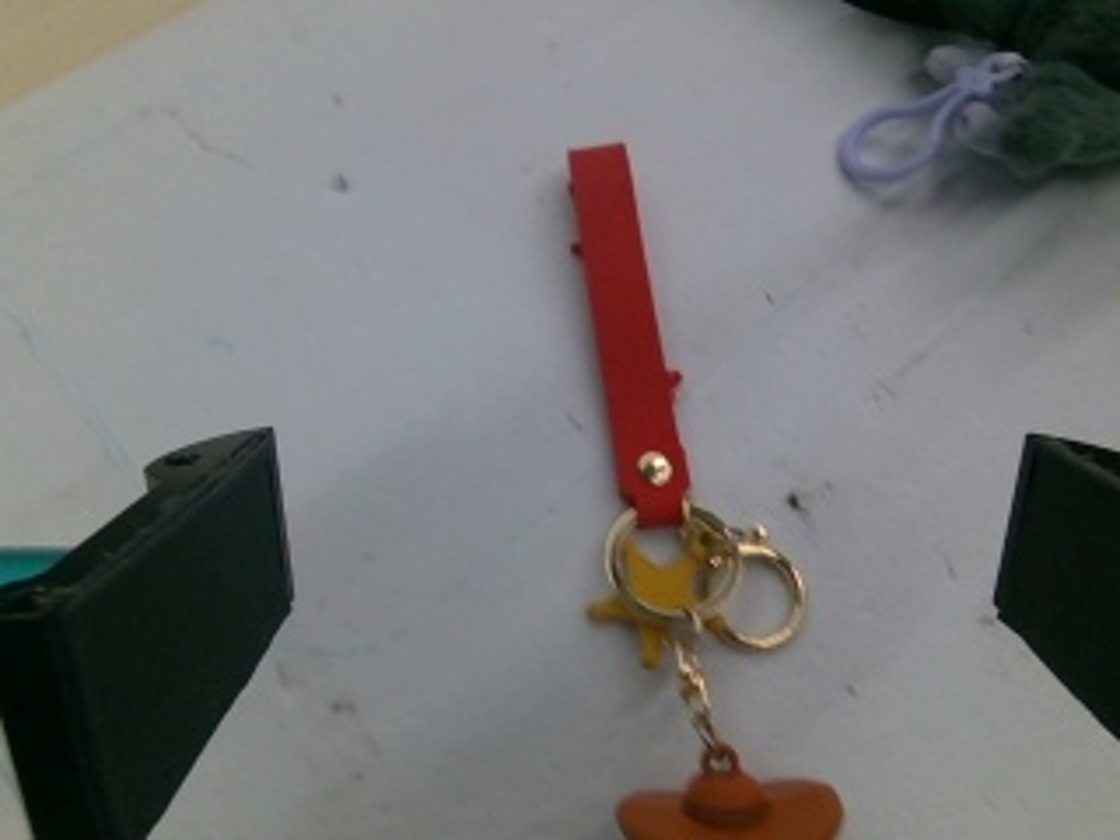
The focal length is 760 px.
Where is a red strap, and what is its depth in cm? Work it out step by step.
Pixel: (642, 383)
Edge pixels: (598, 342), (657, 332)
Span in pixels = √((657 − 598)² + (342 − 332)²) = 60 px
Real span ≈ 1.5 cm
Distance = focal length × real span ÷ span in pixels = 760 × 1.5 ÷ 60 = 19.0 cm
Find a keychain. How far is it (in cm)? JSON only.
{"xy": [666, 600], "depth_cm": 17.2}
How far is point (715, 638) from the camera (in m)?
0.17
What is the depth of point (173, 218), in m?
0.22
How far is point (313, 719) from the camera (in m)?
0.16
